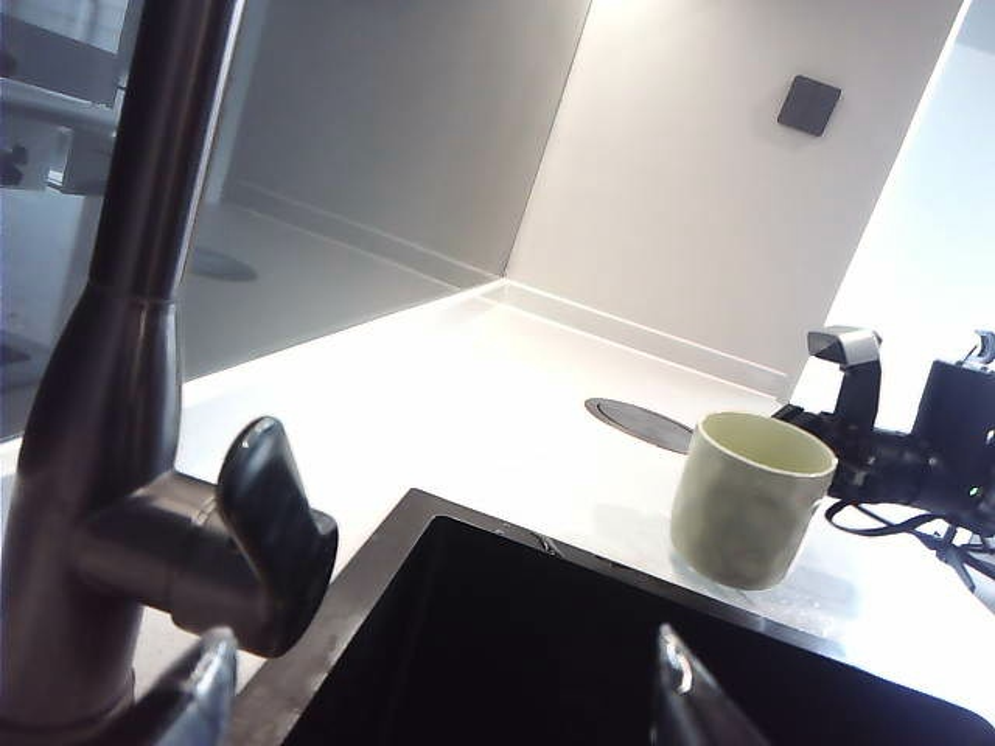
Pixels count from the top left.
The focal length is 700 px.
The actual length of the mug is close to 12.5 cm.
